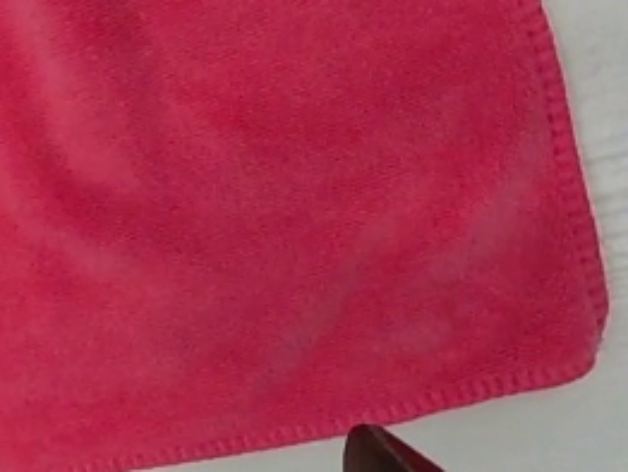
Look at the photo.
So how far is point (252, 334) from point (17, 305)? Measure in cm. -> About 6.5 centimeters.
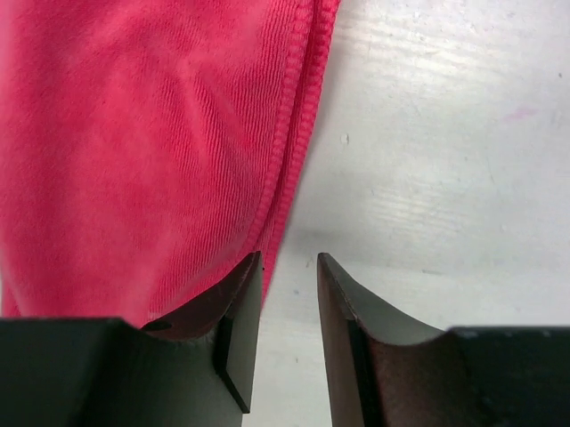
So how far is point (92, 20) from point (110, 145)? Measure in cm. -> About 5.1 centimeters.
